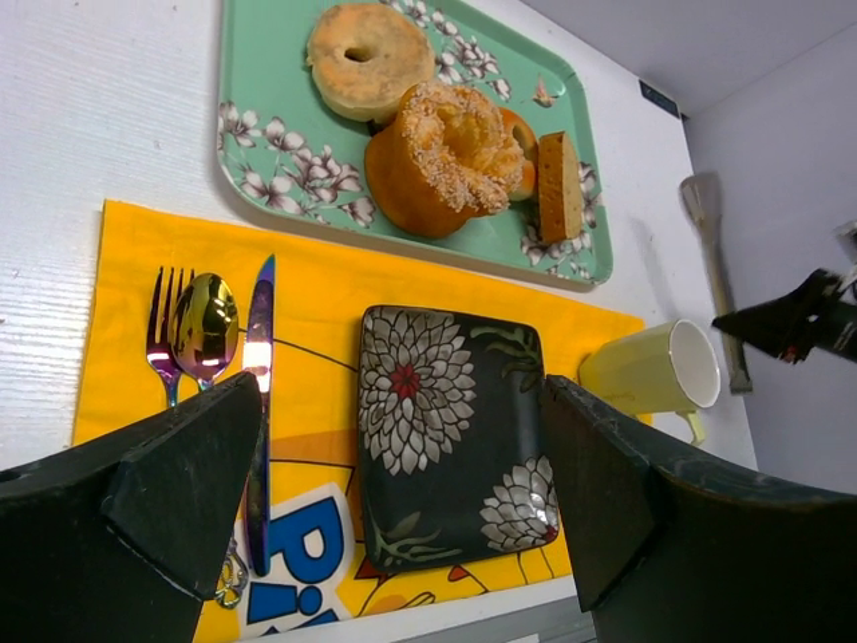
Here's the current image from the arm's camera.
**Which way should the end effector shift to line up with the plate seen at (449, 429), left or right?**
Right

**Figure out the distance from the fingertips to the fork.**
About 23.4 centimeters

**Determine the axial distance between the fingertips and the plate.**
About 12.7 centimeters

